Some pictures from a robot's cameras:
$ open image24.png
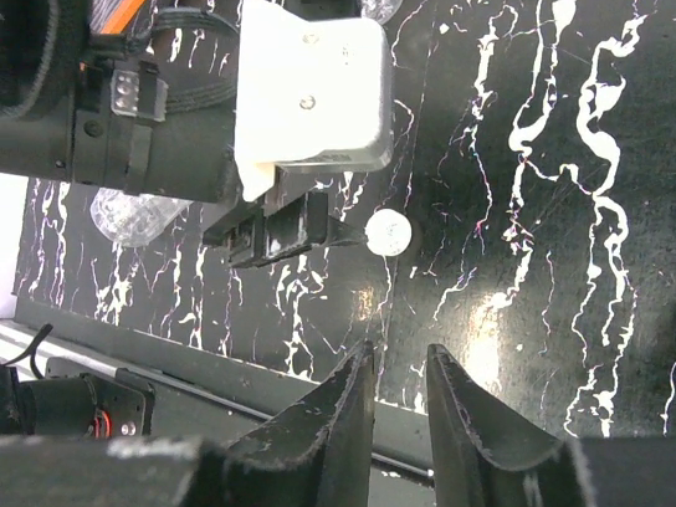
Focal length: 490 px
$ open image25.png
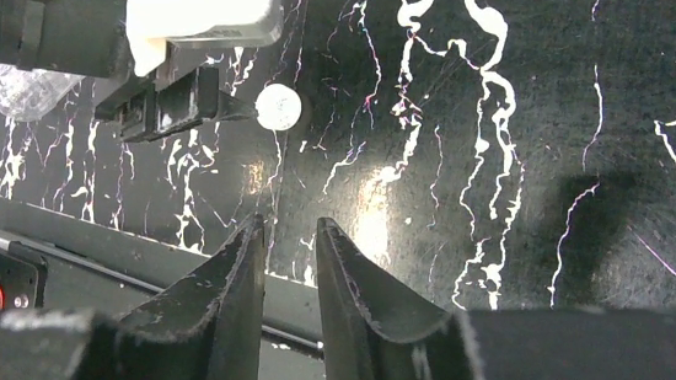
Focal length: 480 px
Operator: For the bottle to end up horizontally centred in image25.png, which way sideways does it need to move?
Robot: Right.
